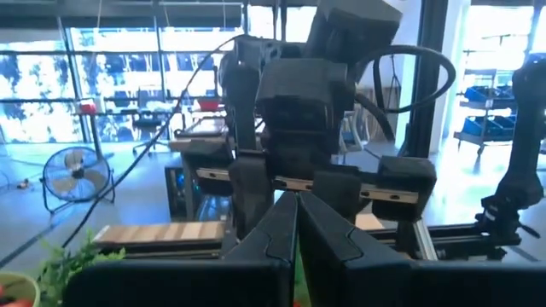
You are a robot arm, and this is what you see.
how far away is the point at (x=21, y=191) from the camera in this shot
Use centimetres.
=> It's 318.5 cm away.
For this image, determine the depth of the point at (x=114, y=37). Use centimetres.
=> Approximately 413.6 cm.
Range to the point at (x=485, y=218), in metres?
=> The camera is 0.675 m from the point at (x=485, y=218).
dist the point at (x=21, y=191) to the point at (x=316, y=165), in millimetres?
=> It comes to 4234 mm.
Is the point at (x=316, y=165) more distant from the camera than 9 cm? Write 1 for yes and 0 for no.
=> 1
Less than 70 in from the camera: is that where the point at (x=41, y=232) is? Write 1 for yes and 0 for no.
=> 0
